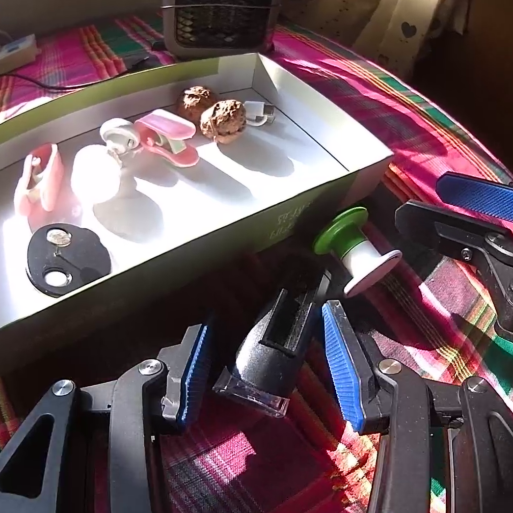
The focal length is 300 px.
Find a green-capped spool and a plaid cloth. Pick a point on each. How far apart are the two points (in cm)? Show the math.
Green-capped spool: pixel (343, 233), depth ~ 13.6 cm
Plaid cloth: pixel (245, 472), depth ~ 8.9 cm
Gap in the image plane ~ 10.1 cm
Depth gap = 13.6 - 8.9 = 4.7 cm
Total distance = sqrt(gap in the image plane**2 + depth gap**2) = sqrt(10.1**2 + 4.7**2) = 11.1 cm
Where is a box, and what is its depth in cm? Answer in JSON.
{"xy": [169, 224], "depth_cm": 14.8}
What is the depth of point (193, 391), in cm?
7.4
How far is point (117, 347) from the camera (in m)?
0.11
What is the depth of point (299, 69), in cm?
29.8
